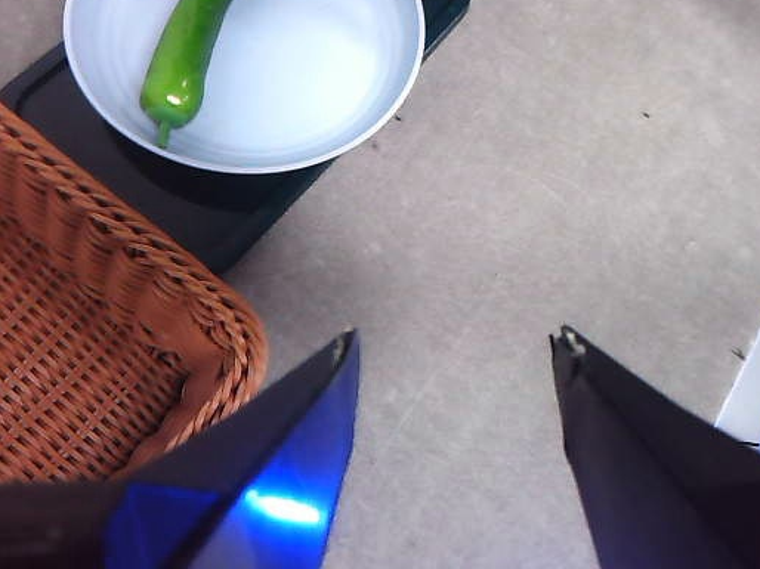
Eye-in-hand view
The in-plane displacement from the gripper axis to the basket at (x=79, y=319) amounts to 19.0 cm to the left and 9.5 cm down.
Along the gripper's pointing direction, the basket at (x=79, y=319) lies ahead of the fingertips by 18.3 cm.
